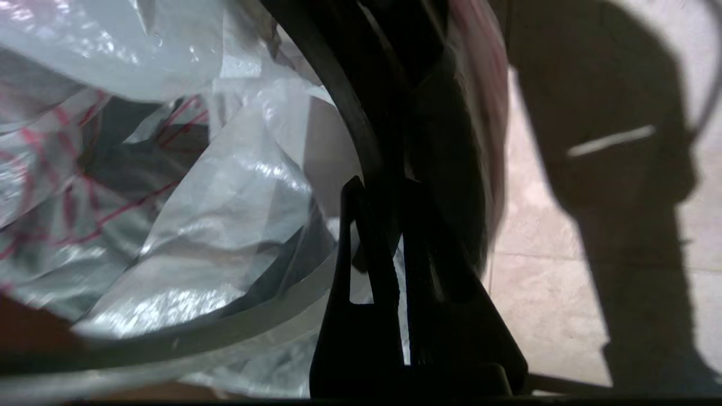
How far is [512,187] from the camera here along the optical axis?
1.262 feet

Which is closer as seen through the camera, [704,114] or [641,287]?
[704,114]

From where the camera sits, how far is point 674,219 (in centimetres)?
35.3

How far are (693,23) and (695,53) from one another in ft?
0.076

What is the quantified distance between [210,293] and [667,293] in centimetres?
48.3

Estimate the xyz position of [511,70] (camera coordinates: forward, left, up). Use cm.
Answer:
(31.9, -13.1, 11.8)

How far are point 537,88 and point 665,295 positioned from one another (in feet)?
0.968

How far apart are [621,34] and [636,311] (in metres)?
0.332

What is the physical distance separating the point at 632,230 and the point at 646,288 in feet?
0.296

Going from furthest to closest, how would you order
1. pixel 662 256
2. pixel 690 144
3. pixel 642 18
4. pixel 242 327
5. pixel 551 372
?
pixel 551 372 → pixel 662 256 → pixel 690 144 → pixel 642 18 → pixel 242 327

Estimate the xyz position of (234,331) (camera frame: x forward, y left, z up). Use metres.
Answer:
(0.169, 0.060, -0.060)

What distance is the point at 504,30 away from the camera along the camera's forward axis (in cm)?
30.2

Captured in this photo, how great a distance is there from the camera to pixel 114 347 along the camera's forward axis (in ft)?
0.571

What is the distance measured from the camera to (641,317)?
1.436 feet

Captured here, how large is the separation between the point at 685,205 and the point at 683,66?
13.8cm

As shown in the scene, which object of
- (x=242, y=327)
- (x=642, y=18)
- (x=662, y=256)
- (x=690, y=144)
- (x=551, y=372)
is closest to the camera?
(x=242, y=327)

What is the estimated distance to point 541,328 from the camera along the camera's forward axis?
1.634 feet

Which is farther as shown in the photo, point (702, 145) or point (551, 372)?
point (551, 372)

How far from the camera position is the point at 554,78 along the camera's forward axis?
31.1 centimetres

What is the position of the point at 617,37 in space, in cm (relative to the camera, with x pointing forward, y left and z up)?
(28.1, -19.9, 13.0)

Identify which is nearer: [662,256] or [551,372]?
[662,256]

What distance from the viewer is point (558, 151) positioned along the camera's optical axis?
348 millimetres

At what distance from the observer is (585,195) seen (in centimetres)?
36.6
